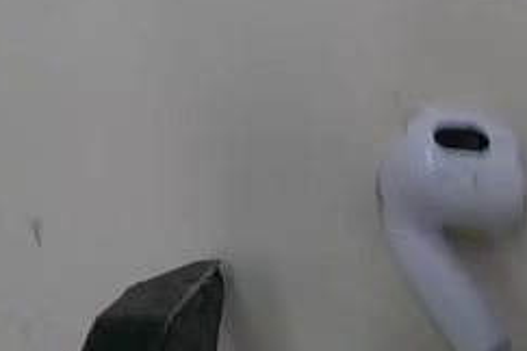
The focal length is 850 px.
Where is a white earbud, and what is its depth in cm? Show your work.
Pixel: (452, 174)
Edges: (437, 323), (461, 110)
Apparent size = √((461 − 437)² + (323 − 110)²) = 214 px
Actual size ≈ 2.5 cm
Distance = focal length × actual size / apparent size = 850 × 2.5 / 214 = 9.9 cm
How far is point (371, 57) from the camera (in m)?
0.103
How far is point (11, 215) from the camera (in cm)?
10.8
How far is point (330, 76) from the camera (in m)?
0.104
